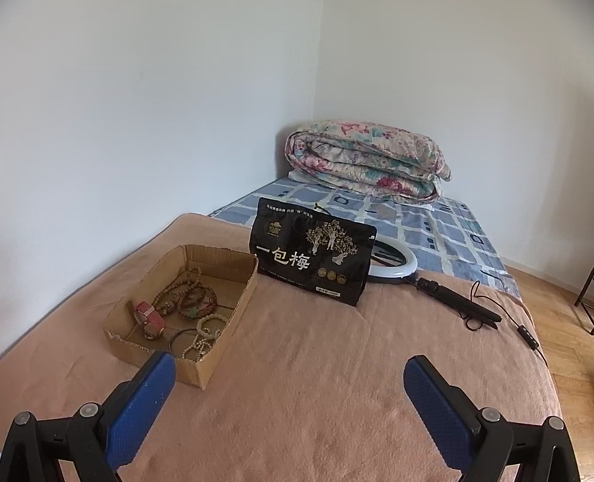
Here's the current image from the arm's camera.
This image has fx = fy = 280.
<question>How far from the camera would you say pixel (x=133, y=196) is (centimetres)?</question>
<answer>56.1cm</answer>
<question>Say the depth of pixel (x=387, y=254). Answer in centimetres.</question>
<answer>70.3cm</answer>
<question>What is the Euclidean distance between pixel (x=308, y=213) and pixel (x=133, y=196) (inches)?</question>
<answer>16.2in</answer>
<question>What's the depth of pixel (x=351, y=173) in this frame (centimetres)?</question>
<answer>119.1cm</answer>
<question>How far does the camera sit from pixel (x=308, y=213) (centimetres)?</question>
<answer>50.3cm</answer>
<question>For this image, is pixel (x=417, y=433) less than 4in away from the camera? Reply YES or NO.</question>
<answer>NO</answer>
